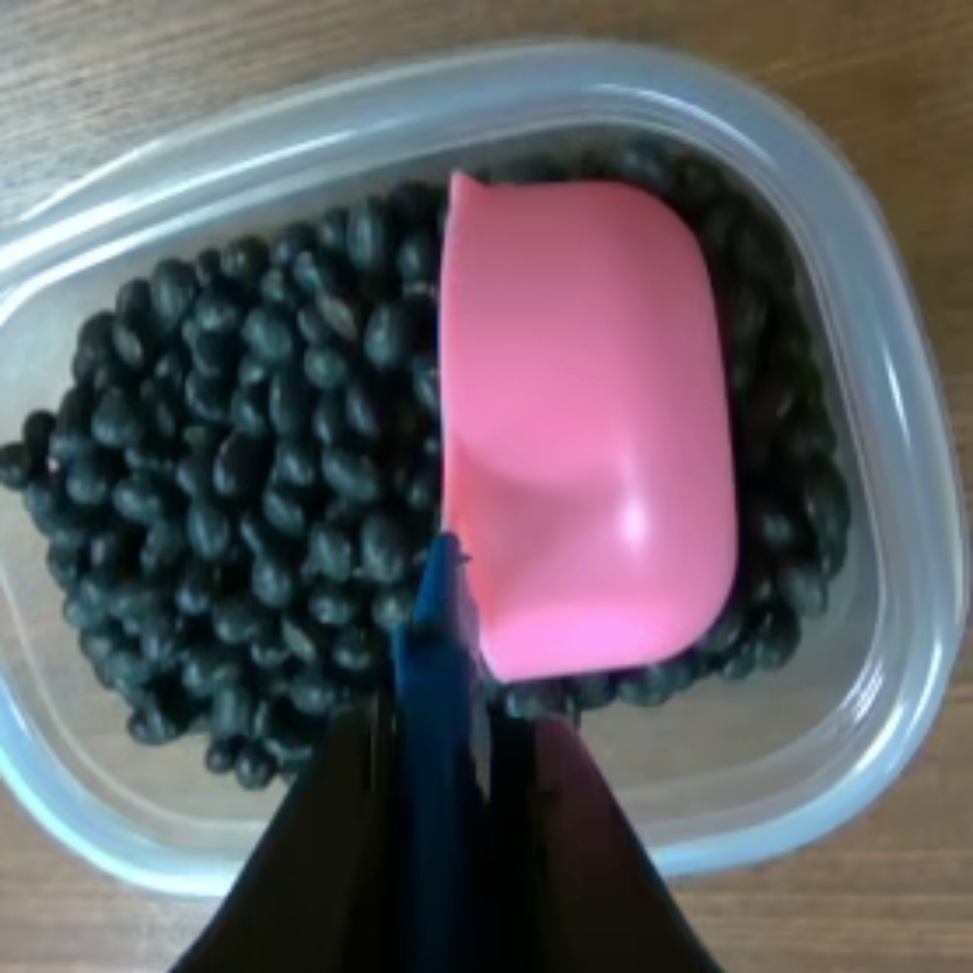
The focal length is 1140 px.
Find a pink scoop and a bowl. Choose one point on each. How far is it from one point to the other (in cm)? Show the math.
Pink scoop: at (582, 390), depth ~ 13.9 cm
Bowl: at (743, 764), depth ~ 16.3 cm
Difference across the image ~ 6.0 cm
Depth difference = 16.3 - 13.9 = 2.4 cm
Total distance = sqrt(difference across the image**2 + depth difference**2) = sqrt(6.0**2 + 2.4**2) = 6.5 cm
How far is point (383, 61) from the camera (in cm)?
22.8
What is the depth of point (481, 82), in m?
0.15
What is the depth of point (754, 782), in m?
0.16
